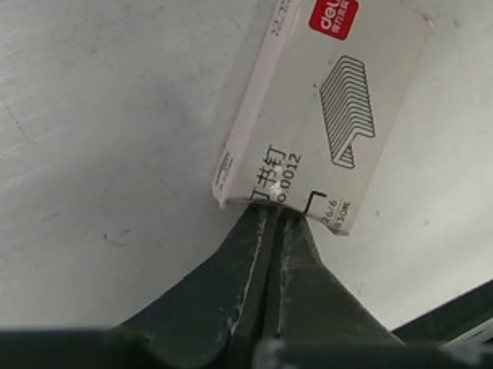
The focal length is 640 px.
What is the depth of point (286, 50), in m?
0.13
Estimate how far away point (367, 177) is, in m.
0.14
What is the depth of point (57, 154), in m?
0.13
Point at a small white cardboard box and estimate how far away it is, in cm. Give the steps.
Position in the image: (342, 42)
Edge pixels: (252, 79), (389, 128)
Size in pixels = sqrt((389 - 252)^2 + (128 - 79)^2) = 145 px
True size ≈ 3.1 cm
Depth = focal length * true size / size in pixels = 640 * 3.1 / 145 = 13.7 cm
